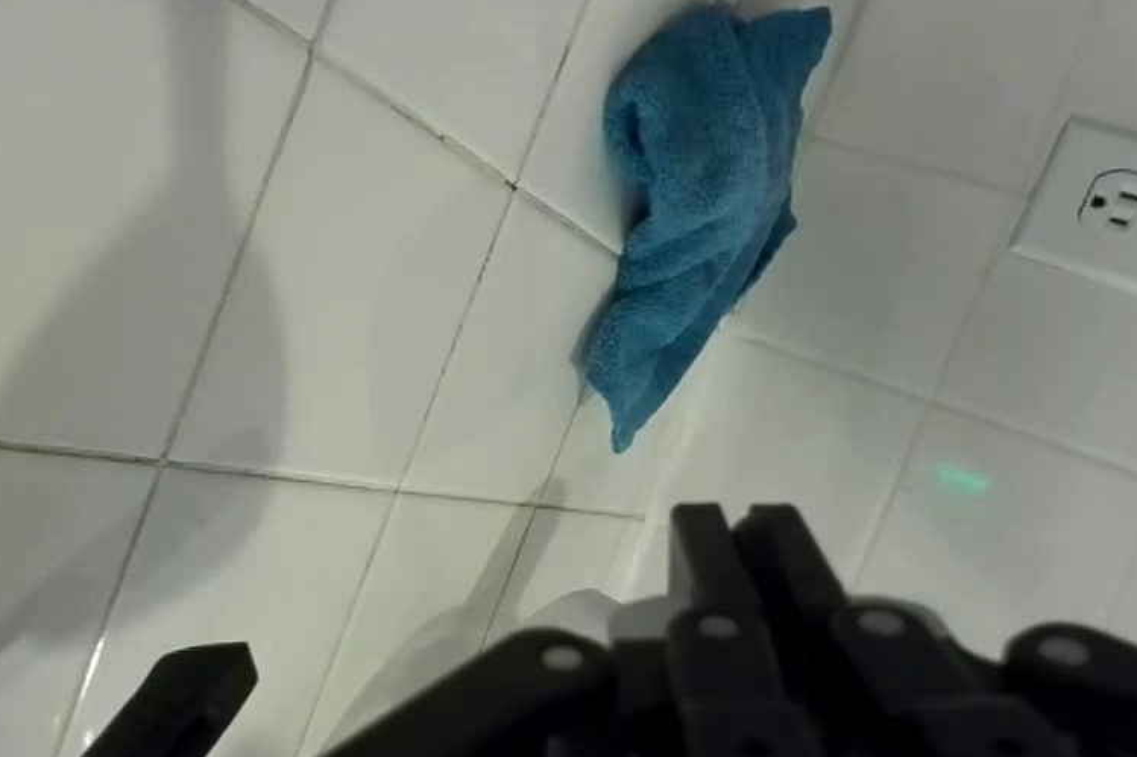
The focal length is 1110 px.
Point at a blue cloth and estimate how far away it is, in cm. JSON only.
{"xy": [700, 105], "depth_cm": 41.6}
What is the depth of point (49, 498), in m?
0.27
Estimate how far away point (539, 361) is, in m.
0.45
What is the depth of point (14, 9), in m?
0.22
